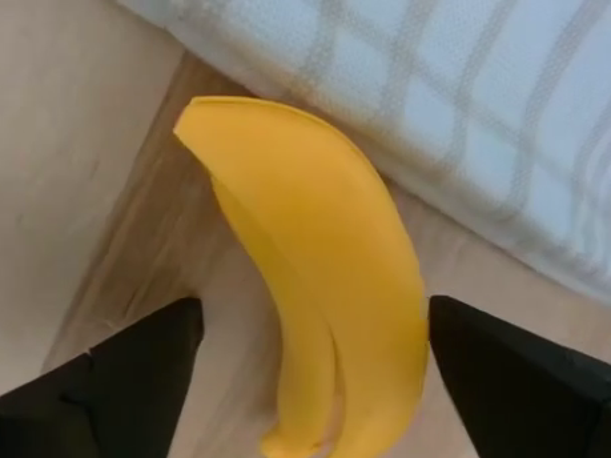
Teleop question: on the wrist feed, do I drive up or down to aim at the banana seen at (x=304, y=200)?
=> Up, toward the banana seen at (x=304, y=200).
